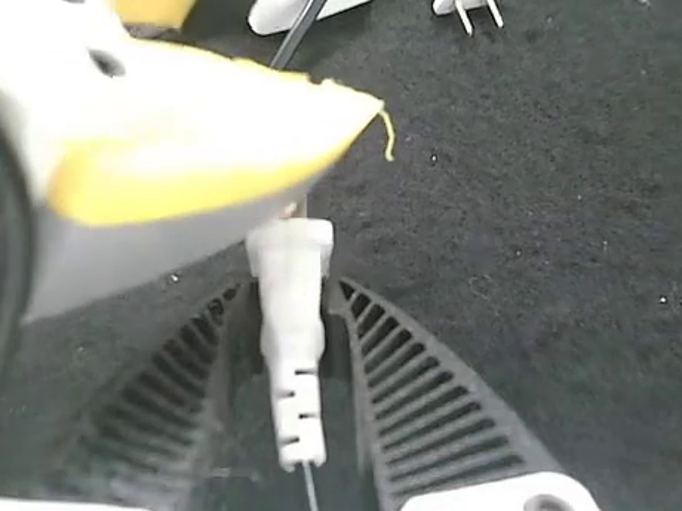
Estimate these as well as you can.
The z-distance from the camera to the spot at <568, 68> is 24 cm.
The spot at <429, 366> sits 10 cm from the camera.
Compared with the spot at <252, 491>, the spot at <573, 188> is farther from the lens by 4 cm.
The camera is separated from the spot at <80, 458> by 8 cm.
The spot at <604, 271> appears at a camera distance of 22 cm.
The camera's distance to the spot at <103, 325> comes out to 19 cm.
